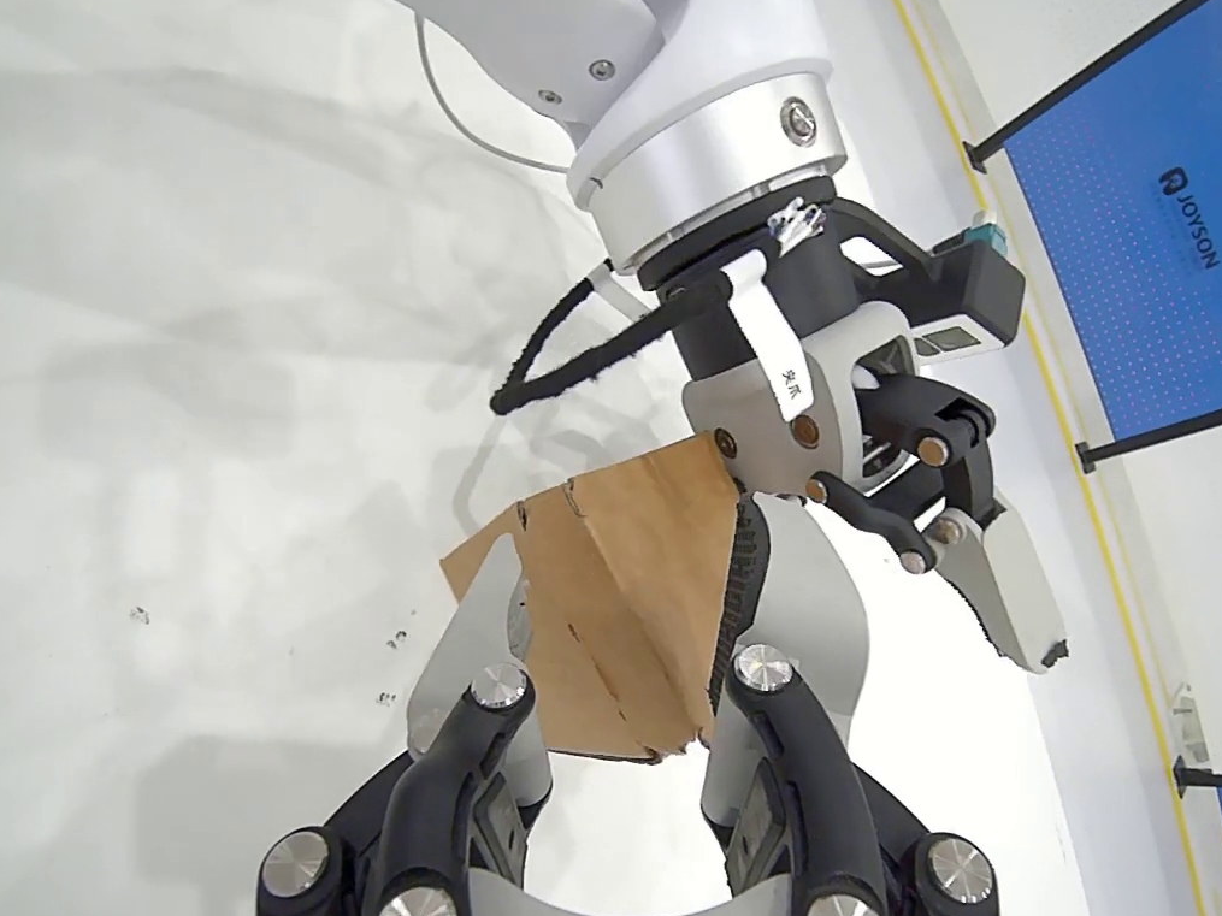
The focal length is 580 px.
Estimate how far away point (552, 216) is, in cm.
28.2
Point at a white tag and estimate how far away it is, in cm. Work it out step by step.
Position in the image: (756, 313)
Edges: (736, 259), (802, 410)
Size in the image = √((802 − 736)² + (410 − 259)²) = 165 px
Actual size ≈ 4.4 cm
Depth = focal length × actual size ÷ size in the image = 580 × 4.4 ÷ 165 = 15.5 cm
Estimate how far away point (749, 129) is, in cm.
14.4
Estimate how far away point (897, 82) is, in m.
2.042
